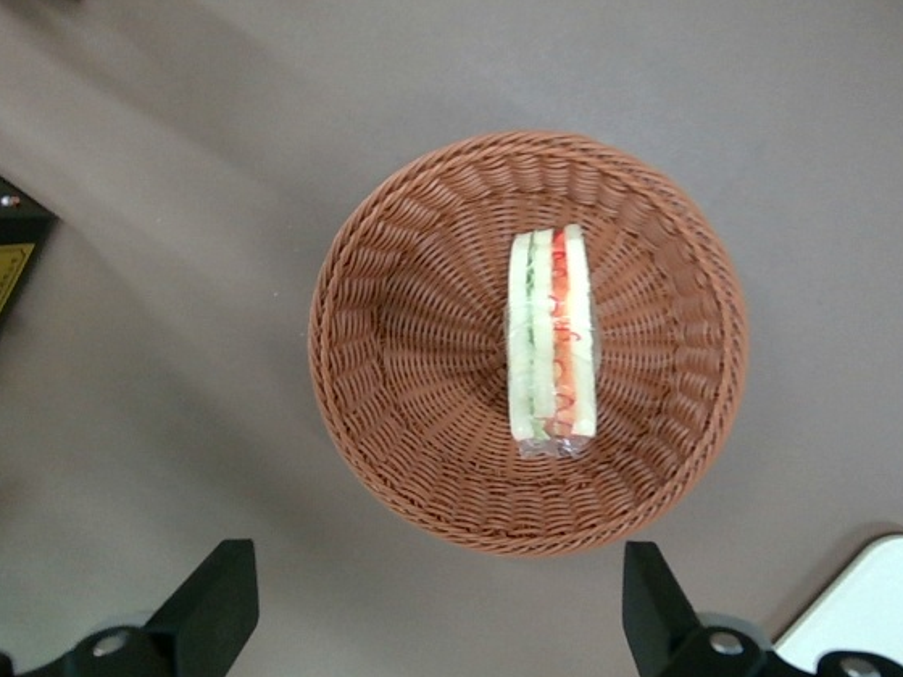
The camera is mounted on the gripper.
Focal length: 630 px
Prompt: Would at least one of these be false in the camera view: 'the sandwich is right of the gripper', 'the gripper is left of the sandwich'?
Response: no

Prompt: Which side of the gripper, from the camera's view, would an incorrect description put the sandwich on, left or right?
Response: left

